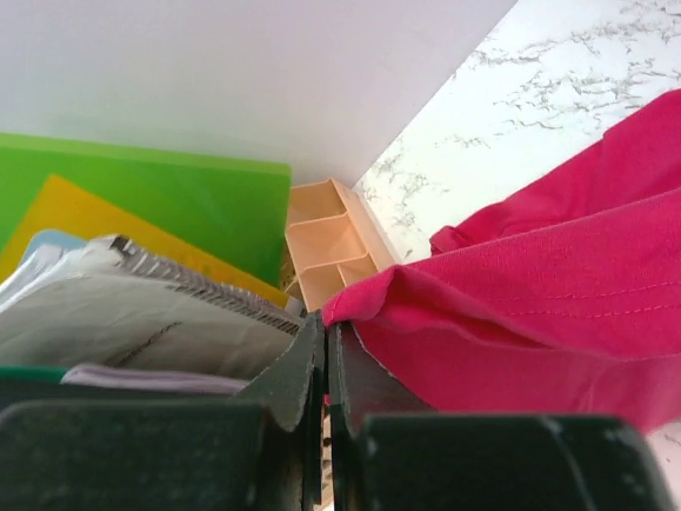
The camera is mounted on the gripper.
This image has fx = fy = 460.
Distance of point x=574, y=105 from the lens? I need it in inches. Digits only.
15.9
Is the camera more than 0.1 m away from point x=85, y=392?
Yes.
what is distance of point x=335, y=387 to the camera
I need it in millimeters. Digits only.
86
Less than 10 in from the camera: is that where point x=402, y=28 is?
No.
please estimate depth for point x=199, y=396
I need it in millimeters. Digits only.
290
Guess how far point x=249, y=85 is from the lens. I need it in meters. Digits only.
0.516
